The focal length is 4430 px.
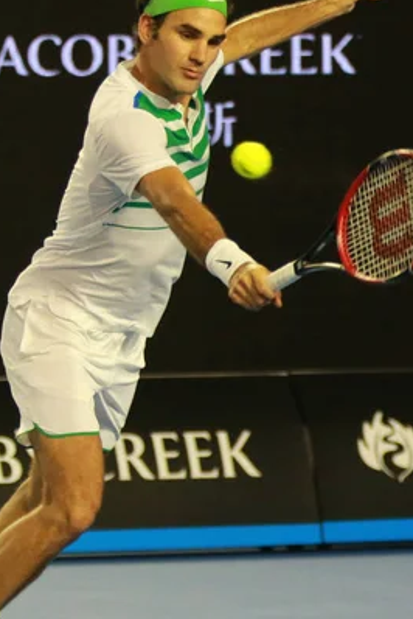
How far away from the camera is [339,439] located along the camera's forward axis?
1698cm

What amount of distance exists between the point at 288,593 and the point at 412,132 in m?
2.63

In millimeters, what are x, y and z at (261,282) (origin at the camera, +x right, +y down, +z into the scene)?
(111, -55, 8939)

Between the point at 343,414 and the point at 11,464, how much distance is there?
1.33 meters

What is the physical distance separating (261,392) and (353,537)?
65 cm

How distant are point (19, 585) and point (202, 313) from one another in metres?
6.73

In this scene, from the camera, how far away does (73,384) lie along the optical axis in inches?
408

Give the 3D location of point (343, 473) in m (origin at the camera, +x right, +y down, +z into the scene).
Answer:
(0.52, 0.62, 16.89)

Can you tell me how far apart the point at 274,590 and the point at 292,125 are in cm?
239

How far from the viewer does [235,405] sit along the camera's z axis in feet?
55.5

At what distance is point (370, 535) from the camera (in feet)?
55.4

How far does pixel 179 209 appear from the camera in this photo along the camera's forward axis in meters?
9.45

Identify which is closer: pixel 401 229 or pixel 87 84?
pixel 401 229

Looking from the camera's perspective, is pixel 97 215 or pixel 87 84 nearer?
pixel 97 215

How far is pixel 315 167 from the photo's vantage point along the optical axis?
1687 centimetres

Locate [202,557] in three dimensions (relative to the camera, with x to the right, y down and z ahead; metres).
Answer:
(-0.01, 0.93, 16.63)

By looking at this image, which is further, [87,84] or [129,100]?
[87,84]

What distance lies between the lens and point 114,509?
54.5ft

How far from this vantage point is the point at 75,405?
10295 millimetres

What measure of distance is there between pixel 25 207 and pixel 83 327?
6.25m

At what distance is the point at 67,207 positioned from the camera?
10610 mm
